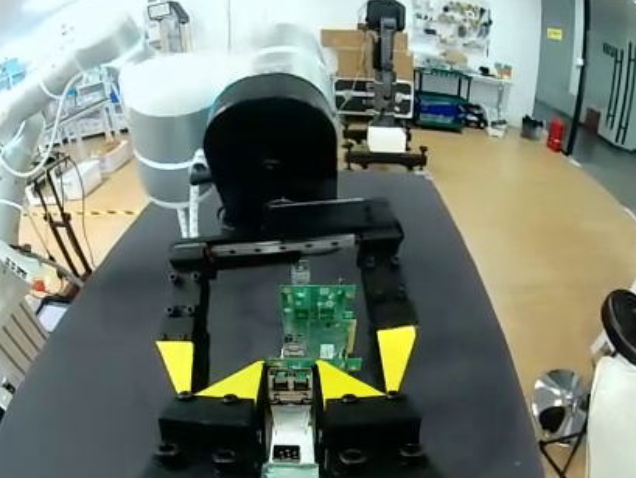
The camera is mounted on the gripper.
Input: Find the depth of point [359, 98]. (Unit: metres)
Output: ~3.287 m
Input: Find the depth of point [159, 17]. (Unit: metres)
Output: ~2.952 m
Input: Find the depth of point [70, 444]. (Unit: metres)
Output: ~0.246 m
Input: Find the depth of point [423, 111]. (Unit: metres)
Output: ~3.464 m
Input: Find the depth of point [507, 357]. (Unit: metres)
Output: ~0.358 m
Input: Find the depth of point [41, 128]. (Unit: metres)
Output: ~0.568 m
